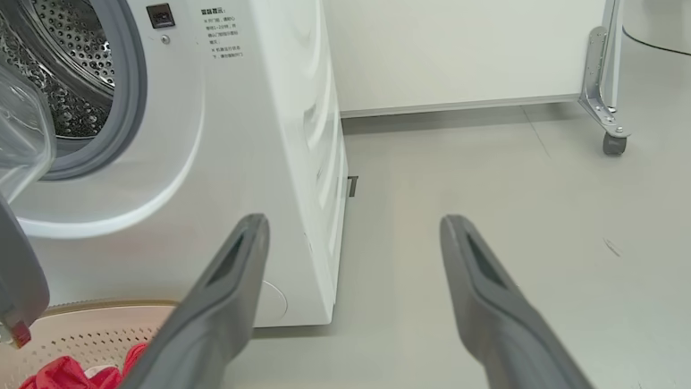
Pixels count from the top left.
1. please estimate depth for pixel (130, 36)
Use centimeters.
About 45.7 cm.
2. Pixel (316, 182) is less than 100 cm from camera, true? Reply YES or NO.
YES
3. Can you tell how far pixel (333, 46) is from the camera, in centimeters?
Close to 110.5 cm.
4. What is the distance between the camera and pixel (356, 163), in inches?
Roughly 46.3 in.
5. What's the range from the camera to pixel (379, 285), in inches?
30.8 in, roughly.
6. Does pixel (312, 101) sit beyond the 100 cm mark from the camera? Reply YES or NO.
NO
